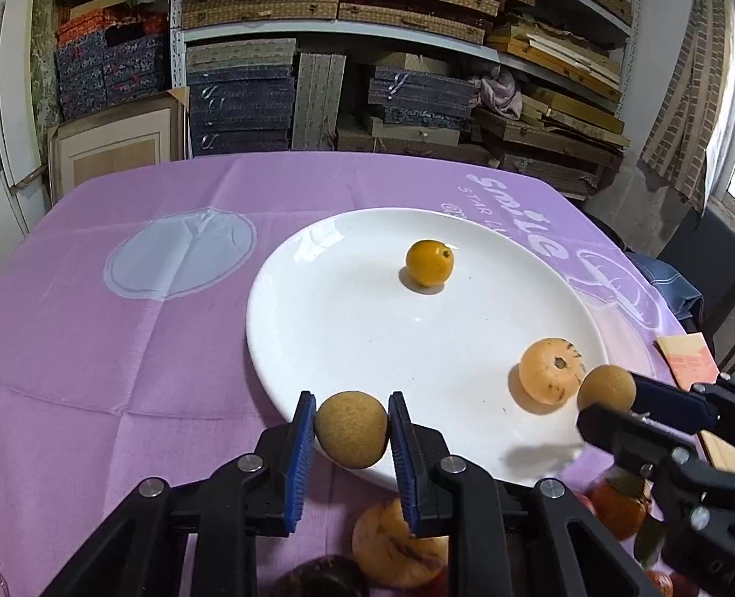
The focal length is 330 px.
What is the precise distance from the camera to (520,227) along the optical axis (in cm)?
40.6

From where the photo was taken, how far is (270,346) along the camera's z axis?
0.180 metres

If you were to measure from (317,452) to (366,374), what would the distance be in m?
0.059

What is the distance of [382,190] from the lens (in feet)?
1.405

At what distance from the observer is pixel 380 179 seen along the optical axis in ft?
1.498

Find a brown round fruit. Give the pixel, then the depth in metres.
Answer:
(351, 428), 0.102 metres

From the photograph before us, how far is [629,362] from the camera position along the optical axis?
0.247 meters

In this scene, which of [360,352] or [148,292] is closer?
[360,352]

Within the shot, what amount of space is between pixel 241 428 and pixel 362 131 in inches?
49.09

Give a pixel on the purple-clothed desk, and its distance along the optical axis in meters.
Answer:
[82,370], 0.171 meters

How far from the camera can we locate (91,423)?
0.478 ft

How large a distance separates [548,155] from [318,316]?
1.402m

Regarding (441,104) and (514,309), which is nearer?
(514,309)

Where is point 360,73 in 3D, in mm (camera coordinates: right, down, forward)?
(-19, -894, 1095)

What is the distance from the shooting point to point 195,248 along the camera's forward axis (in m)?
0.291

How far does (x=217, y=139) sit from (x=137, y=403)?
3.926 feet

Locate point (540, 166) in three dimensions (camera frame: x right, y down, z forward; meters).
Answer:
(0.729, -0.562, 1.184)

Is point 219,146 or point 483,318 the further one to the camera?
point 219,146

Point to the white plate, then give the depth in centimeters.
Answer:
(340, 327), 22.7 centimeters

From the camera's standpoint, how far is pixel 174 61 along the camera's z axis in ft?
2.629
